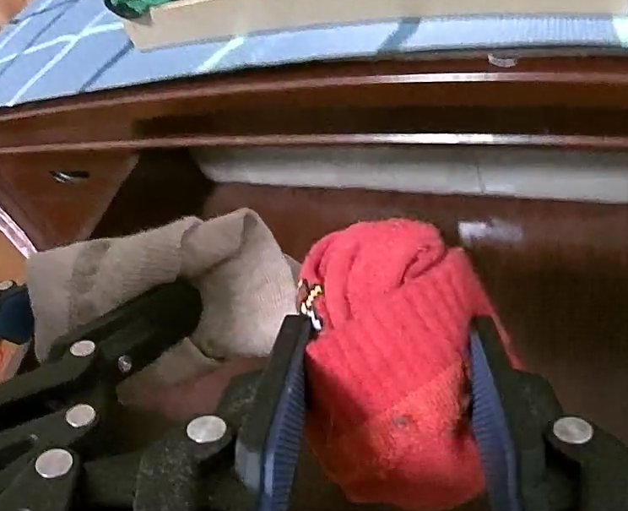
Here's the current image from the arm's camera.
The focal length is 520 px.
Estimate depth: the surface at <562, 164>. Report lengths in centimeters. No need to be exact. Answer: 29 cm
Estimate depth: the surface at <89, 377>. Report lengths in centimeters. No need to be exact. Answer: 12 cm
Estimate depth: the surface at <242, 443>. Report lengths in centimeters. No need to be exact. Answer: 8 cm
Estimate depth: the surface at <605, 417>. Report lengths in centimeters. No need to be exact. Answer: 24 cm
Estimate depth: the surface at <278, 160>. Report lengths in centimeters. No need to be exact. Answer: 39 cm
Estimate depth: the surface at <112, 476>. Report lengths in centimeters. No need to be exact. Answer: 8 cm
